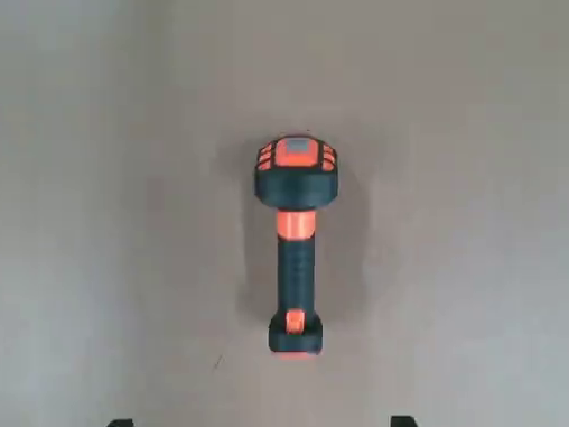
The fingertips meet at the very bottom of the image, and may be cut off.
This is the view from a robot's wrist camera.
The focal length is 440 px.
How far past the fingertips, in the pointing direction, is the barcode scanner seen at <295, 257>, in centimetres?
Around 20.3 centimetres

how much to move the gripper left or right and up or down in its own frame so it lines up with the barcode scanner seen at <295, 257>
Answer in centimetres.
Right 1.2 centimetres / up 4.0 centimetres

